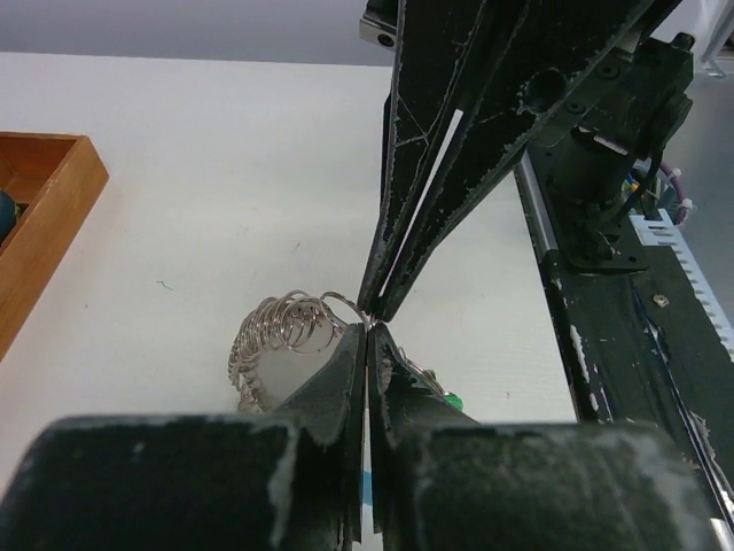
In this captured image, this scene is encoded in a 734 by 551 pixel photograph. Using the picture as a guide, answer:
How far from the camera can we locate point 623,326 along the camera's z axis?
34.3cm

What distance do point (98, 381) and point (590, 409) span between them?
13.29 inches

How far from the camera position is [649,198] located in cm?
44.0

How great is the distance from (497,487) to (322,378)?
0.228 ft

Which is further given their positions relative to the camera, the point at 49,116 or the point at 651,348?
the point at 49,116

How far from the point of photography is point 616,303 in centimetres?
35.7

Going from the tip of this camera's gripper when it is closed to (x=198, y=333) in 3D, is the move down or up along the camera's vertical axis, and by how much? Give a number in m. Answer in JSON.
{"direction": "down", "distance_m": 0.024}

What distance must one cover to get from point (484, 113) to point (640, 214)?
401 millimetres

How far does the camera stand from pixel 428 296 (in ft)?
1.174

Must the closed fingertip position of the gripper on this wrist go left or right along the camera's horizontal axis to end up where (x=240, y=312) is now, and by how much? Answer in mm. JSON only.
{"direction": "left", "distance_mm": 100}

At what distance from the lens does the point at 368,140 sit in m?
0.485

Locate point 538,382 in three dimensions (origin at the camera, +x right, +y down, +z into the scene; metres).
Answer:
(0.116, 0.076, 0.315)

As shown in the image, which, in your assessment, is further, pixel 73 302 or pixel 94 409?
pixel 73 302

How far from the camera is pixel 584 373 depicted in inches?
12.54

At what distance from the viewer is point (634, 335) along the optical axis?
338mm

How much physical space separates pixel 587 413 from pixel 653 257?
6.58 inches

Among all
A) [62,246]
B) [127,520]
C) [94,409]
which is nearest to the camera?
[127,520]

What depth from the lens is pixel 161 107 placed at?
0.512 metres

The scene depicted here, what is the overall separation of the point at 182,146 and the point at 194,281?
187mm

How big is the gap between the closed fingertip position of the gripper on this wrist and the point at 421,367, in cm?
18.0

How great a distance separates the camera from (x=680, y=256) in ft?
1.276

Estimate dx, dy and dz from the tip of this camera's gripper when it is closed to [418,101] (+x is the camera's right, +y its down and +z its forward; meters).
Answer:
(0.012, -0.059, -0.047)

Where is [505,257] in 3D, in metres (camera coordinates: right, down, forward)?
(0.113, -0.015, 0.387)

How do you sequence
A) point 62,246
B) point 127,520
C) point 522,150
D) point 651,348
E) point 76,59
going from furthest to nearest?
point 76,59 > point 62,246 > point 651,348 > point 522,150 > point 127,520

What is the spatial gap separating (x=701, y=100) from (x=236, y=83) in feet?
1.921

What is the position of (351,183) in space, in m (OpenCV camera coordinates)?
(-0.022, -0.090, 0.440)

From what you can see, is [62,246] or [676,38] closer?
[676,38]
